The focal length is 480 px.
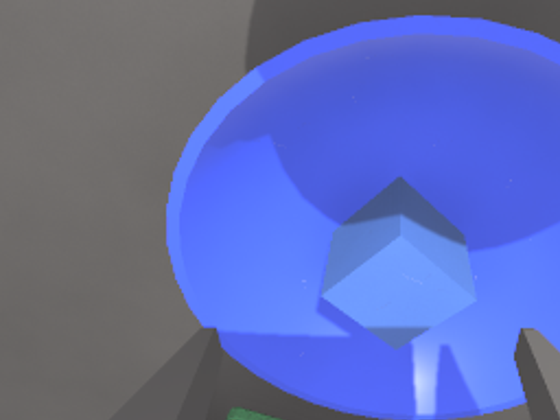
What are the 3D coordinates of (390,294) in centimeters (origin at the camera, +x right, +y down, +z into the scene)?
(2.7, 2.0, 11.2)

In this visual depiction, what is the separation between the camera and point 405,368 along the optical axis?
14.8 cm

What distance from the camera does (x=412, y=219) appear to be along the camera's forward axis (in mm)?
112

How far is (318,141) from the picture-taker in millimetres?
122

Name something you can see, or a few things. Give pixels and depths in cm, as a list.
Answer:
- bowl (480,156): 11.6 cm
- block (399,265): 10.7 cm

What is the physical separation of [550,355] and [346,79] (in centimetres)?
6.9

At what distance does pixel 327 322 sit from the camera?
15.1cm

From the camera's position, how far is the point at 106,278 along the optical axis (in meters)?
0.17

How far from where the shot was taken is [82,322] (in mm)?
188

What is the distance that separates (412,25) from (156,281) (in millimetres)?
121

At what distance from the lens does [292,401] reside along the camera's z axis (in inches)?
7.65

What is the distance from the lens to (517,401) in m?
0.13

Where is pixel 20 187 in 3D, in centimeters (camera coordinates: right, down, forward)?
(-7.4, -0.6, 15.7)
